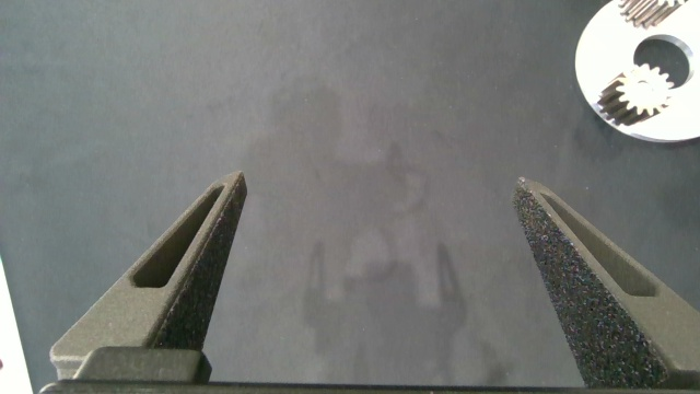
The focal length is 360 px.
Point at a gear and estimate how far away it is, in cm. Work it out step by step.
Location: (636, 96)
Edge pixels: (623, 72), (648, 119)
Size in the image = sqrt((648 - 623)**2 + (119 - 72)**2) = 53 px
True size ~ 4.1 cm
Depth = focal length * true size / size in the image = 360 * 4.1 / 53 = 27.8 cm
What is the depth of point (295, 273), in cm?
30.1
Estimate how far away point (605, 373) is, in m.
0.08
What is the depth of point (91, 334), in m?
0.07
